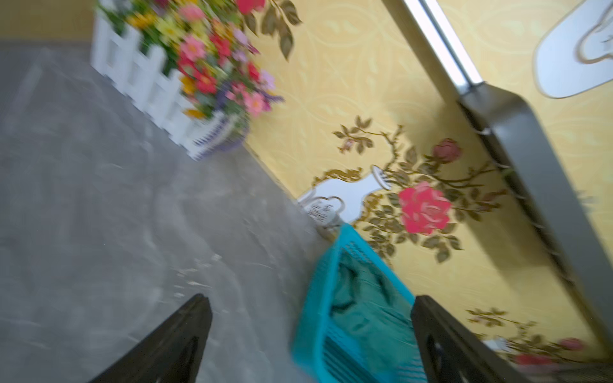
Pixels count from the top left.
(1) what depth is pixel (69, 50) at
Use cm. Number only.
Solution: 33.2
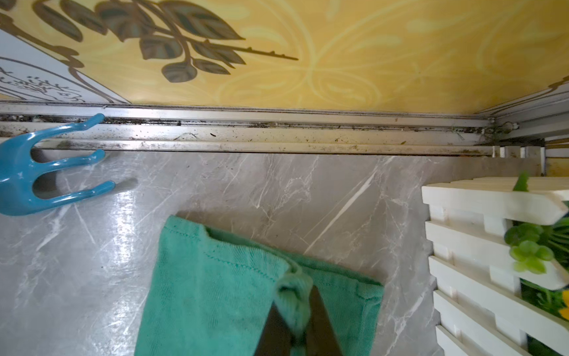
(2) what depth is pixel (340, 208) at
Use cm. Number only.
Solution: 23.4
